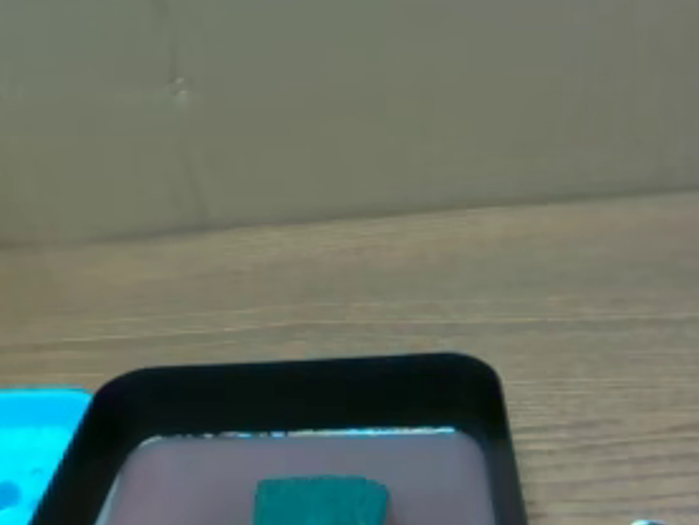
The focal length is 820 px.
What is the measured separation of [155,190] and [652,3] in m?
0.366

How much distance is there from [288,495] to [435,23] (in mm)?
355

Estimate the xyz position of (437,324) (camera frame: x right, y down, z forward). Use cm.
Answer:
(4.8, 3.6, 48.4)

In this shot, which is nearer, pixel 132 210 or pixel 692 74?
pixel 692 74

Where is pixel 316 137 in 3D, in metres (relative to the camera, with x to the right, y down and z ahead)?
(-0.026, -0.091, 0.604)

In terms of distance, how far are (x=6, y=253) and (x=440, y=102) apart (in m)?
0.365

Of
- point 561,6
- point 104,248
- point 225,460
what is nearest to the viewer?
point 225,460

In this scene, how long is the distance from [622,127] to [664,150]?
33 mm

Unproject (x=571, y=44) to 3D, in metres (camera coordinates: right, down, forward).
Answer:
(0.142, -0.143, 0.564)

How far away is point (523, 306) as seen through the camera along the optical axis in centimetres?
49.2

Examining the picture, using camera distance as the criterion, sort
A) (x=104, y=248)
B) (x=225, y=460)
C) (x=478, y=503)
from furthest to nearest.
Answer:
(x=104, y=248) → (x=225, y=460) → (x=478, y=503)

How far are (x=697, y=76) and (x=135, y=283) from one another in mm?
400

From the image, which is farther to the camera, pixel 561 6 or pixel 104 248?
pixel 104 248

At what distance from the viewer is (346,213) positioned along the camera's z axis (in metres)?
0.631

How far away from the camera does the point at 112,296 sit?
0.558 meters

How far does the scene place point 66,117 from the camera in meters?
0.606

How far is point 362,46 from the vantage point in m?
0.571

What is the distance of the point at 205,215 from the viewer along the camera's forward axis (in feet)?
2.097

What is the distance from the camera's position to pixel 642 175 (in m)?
0.605

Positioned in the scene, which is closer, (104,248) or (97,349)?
(97,349)

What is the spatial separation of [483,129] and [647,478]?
0.299 metres

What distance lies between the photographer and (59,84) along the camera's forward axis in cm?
59.4

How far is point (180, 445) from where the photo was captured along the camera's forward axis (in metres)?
0.399
